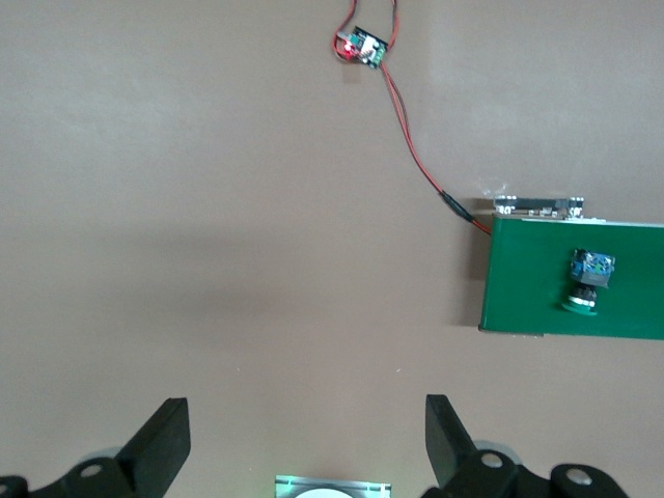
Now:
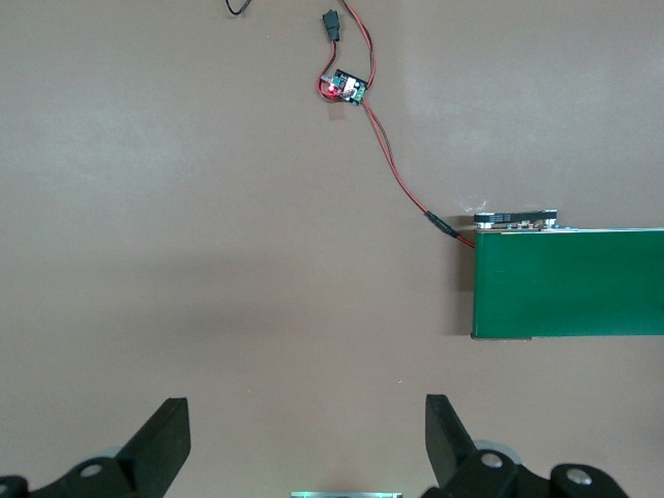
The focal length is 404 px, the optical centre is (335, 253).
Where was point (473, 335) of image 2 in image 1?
[481, 327]
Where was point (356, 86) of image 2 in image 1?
[375, 47]
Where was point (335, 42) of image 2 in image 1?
out of view
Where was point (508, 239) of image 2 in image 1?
[529, 226]
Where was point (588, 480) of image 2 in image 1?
on the gripper
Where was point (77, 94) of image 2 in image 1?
[67, 35]
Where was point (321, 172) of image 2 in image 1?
[330, 140]
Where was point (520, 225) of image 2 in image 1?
[542, 212]
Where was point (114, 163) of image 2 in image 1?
[106, 115]
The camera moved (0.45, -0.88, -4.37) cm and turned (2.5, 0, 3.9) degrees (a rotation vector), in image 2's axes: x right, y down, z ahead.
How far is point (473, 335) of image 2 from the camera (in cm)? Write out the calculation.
Same point in image 1: (481, 327)
Lens distortion: small
Corrected for the turn = (481, 327) rotated by (-2.5, 0, -3.9) degrees = (488, 335)
Shift in x = 488 - 473 = 15 px
Pixels from centre = 488 - 335 = 153 px
Depth = (focal length × move right - pixels from centre × move ahead) / shift = (404 × 0.45 - 153 × (-4.37)) / 15 = (181.8 - (-668.61)) / 15 = 850.41 / 15 = 56.7 cm
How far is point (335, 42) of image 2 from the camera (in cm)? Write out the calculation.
Same point in image 1: out of view, so can't triangulate
Depth ≈ 56.7 cm
